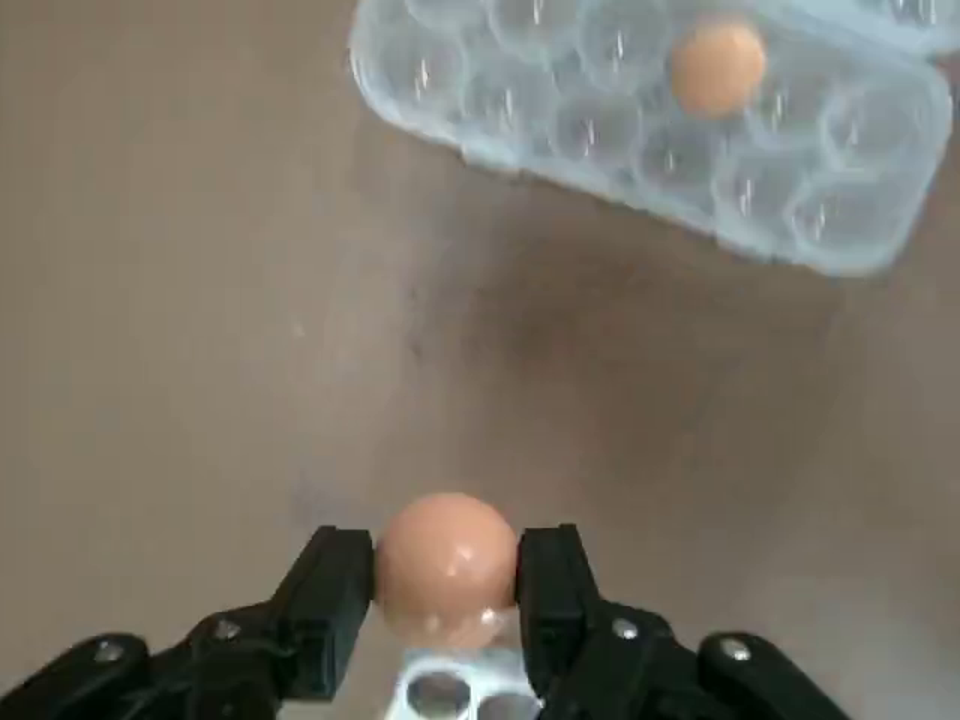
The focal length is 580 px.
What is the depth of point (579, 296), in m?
0.340
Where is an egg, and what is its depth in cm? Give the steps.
Pixel: (444, 570)
Endpoints: (446, 494), (446, 648)
Size in pixels = 648 - 494 = 154 px
Actual size ≈ 3.3 cm
Distance = focal length × actual size / size in pixels = 580 × 3.3 / 154 = 12.4 cm
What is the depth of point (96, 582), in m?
0.362
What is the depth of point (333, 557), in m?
0.120
